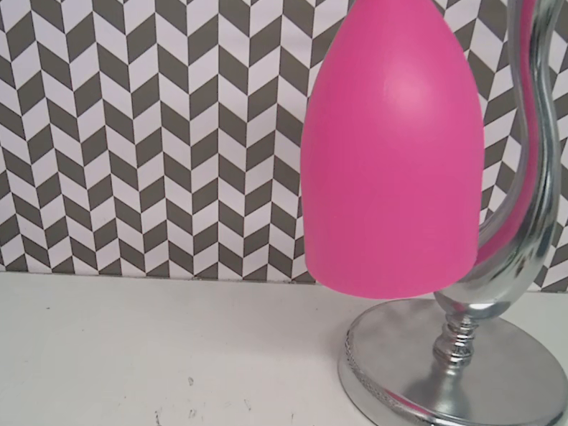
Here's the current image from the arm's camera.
Query: Depth reading at the surface at (403, 182)?
A. 29.7 cm B. 21.0 cm
Result: B
Query: How far apart are the surface at (444, 66) and the surface at (445, 49) in real space, point to point?
Result: 0.6 cm
Query: Work out how far the surface at (220, 348) is from the camera's viewpoint.
A. 10.2 cm B. 36.0 cm C. 19.2 cm D. 67.5 cm
Result: B
Query: How far does the surface at (403, 182) sit from the surface at (220, 348)?
A. 12.1 cm B. 20.8 cm
Result: B
Query: What's the camera-distance offset of the surface at (21, 407) beyond the surface at (444, 66)?
A. 2.1 cm B. 7.1 cm C. 3.8 cm D. 13.1 cm
Result: B
Query: The surface at (445, 49) further away than the surface at (109, 315)?
A. No B. Yes
Result: A
Query: depth from camera for the surface at (463, 110)
A. 12.4 cm B. 21.3 cm
Result: B
Query: What is the direct line distance between the surface at (463, 110) and the surface at (21, 407)?
A. 29.3 cm B. 15.0 cm
Result: A
